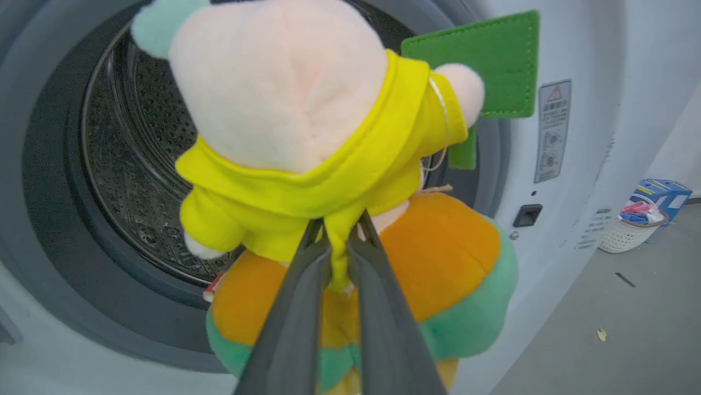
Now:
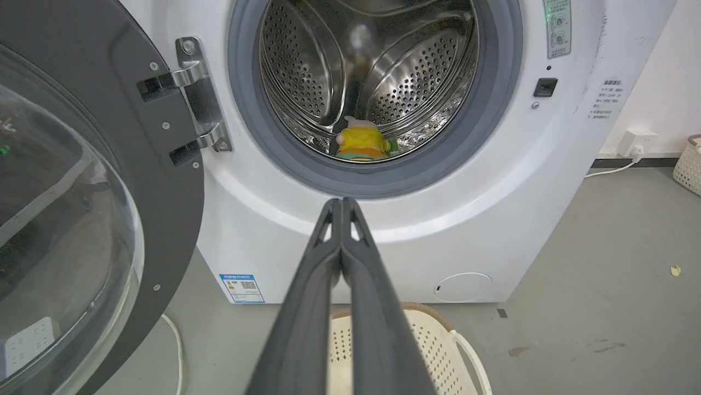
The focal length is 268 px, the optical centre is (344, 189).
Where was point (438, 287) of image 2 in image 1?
out of view
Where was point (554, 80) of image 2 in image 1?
[538, 207]
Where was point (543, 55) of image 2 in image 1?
[529, 179]
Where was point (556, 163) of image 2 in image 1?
[535, 298]
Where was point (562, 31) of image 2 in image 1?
[555, 151]
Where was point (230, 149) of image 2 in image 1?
[12, 341]
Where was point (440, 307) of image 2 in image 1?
out of view
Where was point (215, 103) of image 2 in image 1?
out of view
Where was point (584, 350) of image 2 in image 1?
out of view
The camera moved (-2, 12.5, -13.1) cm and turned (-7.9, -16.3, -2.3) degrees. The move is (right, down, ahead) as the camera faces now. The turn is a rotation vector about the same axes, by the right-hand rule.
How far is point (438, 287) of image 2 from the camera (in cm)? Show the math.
Match in image 1: out of view, so can't triangulate
Estimated depth ≈ 53.9 cm
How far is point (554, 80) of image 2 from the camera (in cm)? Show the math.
Match in image 1: (538, 207)
Lens distortion: too large to triangulate
Estimated depth ≈ 30.3 cm
